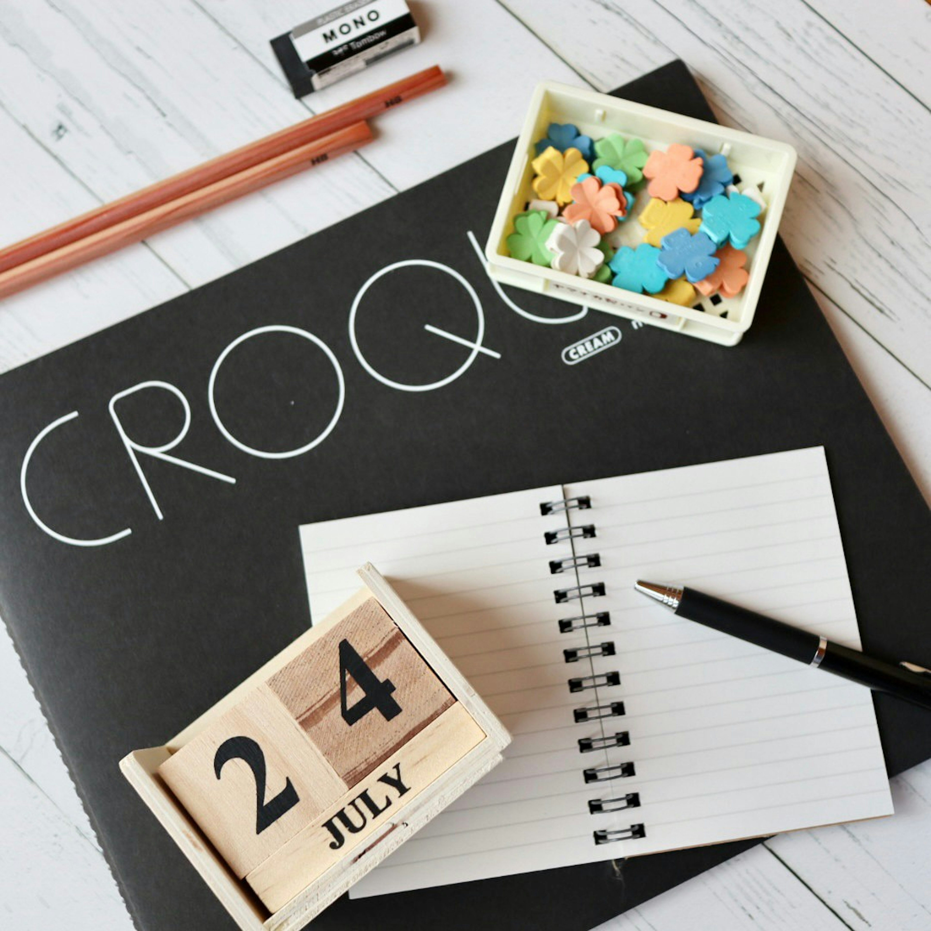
A gripper closing on the black spiral wire binding needs an opening of about 0.014 meters.
Width-wise, the flower shaped eraser at (x=639, y=269) comes in at 0.017 meters.
At its longest, the black spiral wire binding measures roughly 0.098 meters.
The z-distance from the camera to the black spiral wire binding is 0.385 meters.
The z-distance from the camera to the spiral bound notebook is 0.386 meters.
Measured from the camera, the flower shaped eraser at (x=639, y=269) is 0.384 meters away.
